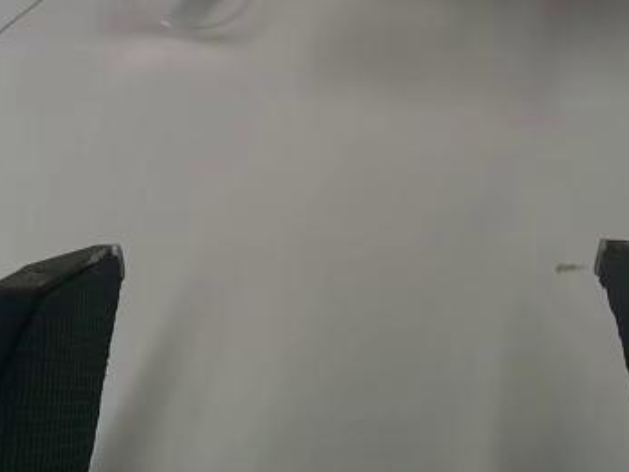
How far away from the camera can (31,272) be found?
0.09 metres

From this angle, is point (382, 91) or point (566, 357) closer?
point (566, 357)

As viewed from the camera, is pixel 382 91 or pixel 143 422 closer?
pixel 143 422

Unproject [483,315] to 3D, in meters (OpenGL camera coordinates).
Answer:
(0.038, -0.018, -0.163)

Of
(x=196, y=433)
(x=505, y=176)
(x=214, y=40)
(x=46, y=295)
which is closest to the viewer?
(x=46, y=295)

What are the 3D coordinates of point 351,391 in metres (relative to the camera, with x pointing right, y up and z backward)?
(0.008, -0.033, -0.152)

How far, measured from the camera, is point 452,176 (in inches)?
7.78

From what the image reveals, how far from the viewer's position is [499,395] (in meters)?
0.15

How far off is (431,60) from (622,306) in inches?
6.18

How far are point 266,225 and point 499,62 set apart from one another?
4.08 inches

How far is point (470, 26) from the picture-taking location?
25.5 cm

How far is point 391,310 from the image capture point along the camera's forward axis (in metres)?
0.17

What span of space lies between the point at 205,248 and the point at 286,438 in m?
0.06

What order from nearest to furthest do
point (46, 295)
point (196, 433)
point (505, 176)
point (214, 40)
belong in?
point (46, 295) → point (196, 433) → point (505, 176) → point (214, 40)

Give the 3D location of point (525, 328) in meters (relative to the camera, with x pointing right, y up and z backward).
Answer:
(0.047, -0.021, -0.160)

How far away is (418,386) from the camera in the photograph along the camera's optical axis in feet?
0.50

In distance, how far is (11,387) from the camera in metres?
0.07

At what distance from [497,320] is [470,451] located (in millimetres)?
33

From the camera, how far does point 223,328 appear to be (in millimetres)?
167

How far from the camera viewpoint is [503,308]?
164 millimetres

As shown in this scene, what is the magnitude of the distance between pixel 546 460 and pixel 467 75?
0.13 meters

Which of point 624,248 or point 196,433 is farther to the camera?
point 196,433
